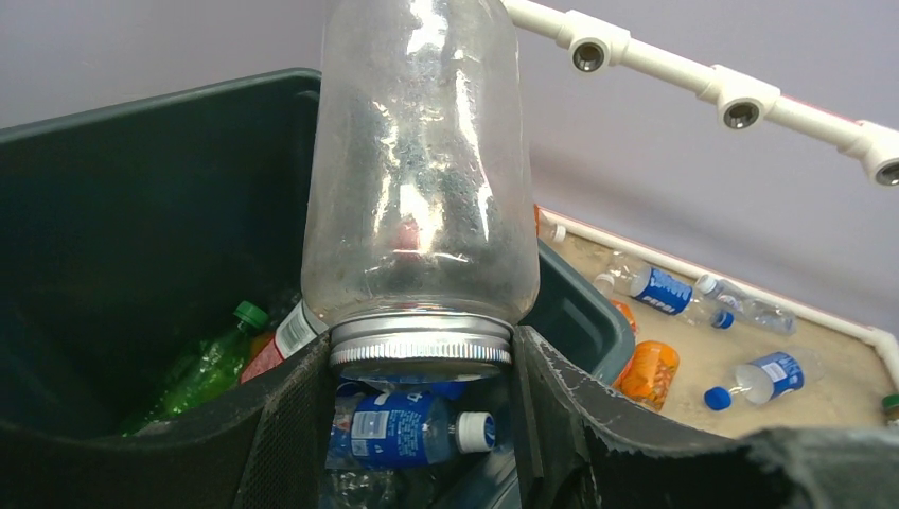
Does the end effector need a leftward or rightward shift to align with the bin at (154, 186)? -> left
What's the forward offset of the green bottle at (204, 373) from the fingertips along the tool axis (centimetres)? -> 11.8
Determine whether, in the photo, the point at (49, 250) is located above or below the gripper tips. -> Above
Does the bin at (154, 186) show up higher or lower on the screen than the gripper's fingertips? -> Higher
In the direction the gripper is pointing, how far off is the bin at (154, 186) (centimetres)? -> 16.4
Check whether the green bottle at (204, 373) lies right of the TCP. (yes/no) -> No
